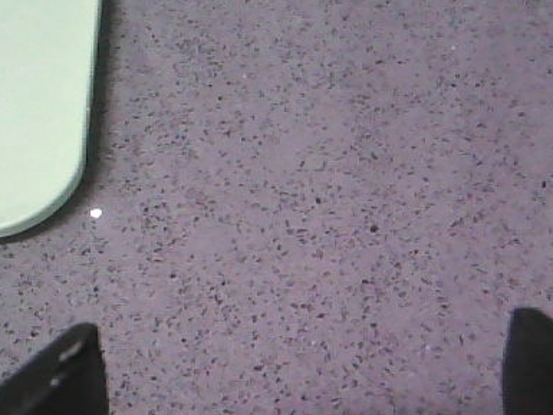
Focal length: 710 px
- Estimate the camera's range to the surface at (33, 178).
- Maybe 0.316 metres.
- Tell me how far into the scene the surface at (112, 129) sits, measured from the camera.
- It's about 0.331 metres away.
- Looking at this photo, what's the depth of the surface at (433, 221)?
- The camera is 0.287 metres from the surface at (433, 221).
- How far off is the surface at (170, 157) from whoever took this picture?
- Maybe 0.319 metres.
- dist the surface at (33, 178) to the surface at (170, 157)?
- It's about 0.060 metres.
- What's the distance between the surface at (490, 178) and the surface at (433, 221)?
- 0.033 metres or so.
- Guess how far the surface at (336, 217) is from the lens.
- Its depth is about 0.293 metres.
